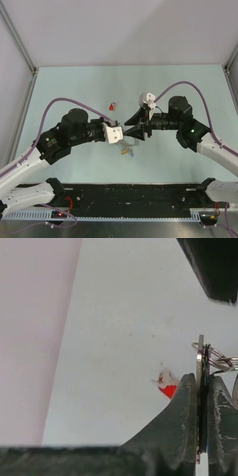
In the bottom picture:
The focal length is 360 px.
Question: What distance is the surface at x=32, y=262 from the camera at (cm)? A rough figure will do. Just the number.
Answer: 69

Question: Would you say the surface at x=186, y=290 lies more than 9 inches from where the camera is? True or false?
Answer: true

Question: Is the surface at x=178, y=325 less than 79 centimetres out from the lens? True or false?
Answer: true

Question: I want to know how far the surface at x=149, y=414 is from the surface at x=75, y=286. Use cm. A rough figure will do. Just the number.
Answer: 32

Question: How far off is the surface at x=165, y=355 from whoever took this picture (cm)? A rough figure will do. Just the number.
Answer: 52

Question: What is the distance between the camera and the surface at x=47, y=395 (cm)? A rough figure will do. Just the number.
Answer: 74

